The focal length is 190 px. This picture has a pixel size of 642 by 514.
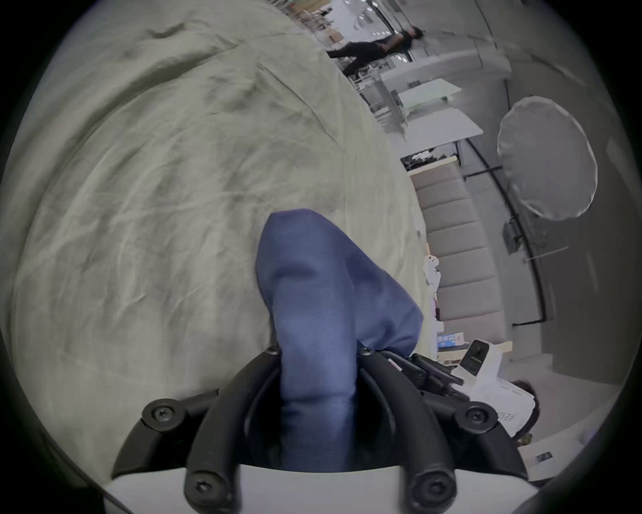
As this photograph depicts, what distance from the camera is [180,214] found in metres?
0.067

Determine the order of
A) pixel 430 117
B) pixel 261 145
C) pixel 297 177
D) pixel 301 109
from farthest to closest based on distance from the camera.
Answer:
1. pixel 430 117
2. pixel 301 109
3. pixel 297 177
4. pixel 261 145

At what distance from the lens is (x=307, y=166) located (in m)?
0.160

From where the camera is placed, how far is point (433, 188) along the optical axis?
1.002m

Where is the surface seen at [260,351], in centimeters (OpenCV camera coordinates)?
(-3.0, 4.6, 8.4)

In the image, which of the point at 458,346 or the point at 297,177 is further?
the point at 458,346

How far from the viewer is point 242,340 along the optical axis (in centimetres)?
8.0

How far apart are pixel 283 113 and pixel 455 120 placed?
358.9 cm

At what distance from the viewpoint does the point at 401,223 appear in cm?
44.5

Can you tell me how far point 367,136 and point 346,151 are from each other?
246 millimetres

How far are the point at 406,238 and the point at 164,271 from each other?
1.641 feet

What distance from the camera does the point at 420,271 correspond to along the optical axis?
532 millimetres

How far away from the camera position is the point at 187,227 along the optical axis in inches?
2.73

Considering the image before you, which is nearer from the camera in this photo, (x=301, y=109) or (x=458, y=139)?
(x=301, y=109)

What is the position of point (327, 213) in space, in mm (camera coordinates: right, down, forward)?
(5, -40, 169)

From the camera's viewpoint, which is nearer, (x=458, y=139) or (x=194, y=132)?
(x=194, y=132)

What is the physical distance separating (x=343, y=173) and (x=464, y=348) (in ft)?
2.981

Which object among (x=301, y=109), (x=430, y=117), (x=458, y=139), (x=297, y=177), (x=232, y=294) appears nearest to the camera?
(x=232, y=294)

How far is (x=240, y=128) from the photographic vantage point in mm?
103

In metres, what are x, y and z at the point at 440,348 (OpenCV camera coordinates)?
(0.551, 0.422, 0.710)

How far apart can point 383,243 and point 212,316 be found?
266mm

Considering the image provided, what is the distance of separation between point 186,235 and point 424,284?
633 mm

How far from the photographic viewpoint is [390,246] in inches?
12.45
